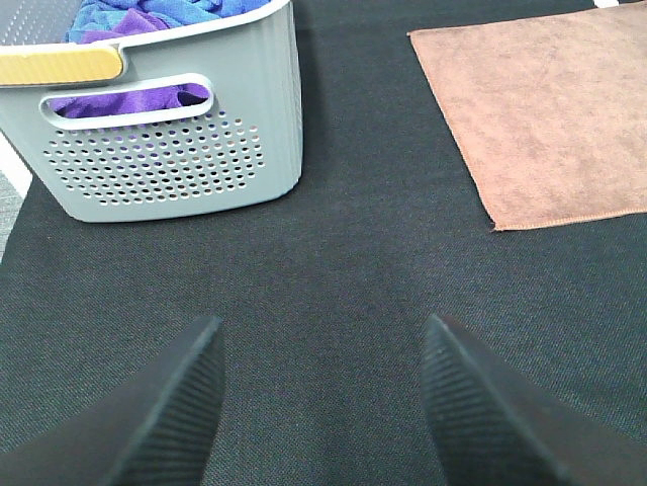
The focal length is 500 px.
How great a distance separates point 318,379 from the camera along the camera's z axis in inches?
14.38

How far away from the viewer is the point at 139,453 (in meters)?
0.073

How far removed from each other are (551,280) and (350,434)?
0.668ft

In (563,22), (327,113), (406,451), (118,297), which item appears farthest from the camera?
(563,22)

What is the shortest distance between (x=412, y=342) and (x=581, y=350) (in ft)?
0.399

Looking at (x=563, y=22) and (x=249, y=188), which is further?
(x=563, y=22)

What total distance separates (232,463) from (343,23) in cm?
54.9

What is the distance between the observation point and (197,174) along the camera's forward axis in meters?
0.428

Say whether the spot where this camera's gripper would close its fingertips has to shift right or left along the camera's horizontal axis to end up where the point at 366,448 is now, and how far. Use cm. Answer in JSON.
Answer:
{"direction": "right", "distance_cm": 3.0}

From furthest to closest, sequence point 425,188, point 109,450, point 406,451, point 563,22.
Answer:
point 563,22 → point 425,188 → point 406,451 → point 109,450

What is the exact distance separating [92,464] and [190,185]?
0.388 meters

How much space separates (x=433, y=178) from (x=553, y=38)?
0.947 feet

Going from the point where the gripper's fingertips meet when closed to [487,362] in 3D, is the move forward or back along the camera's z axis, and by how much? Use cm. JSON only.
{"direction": "back", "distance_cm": 2.7}

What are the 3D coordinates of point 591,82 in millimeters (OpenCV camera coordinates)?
(302, -154, 563)

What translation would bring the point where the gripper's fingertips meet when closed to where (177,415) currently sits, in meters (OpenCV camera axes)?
(-0.026, 0.004, -0.029)

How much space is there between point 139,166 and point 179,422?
1.155ft

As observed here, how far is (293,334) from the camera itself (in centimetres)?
38.9

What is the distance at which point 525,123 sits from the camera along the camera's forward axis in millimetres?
528

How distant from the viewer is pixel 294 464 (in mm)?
330

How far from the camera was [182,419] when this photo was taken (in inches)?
3.73

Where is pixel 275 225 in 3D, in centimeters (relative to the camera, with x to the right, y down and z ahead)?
(-4.3, 0.4, 46.0)

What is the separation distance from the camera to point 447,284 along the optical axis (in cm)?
41.0

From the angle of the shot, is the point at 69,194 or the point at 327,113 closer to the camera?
the point at 69,194

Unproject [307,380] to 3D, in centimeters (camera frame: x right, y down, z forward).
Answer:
(-1.0, 11.6, 36.5)

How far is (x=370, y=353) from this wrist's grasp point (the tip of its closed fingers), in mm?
266

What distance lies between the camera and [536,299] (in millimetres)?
397

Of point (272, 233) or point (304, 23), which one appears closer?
point (272, 233)
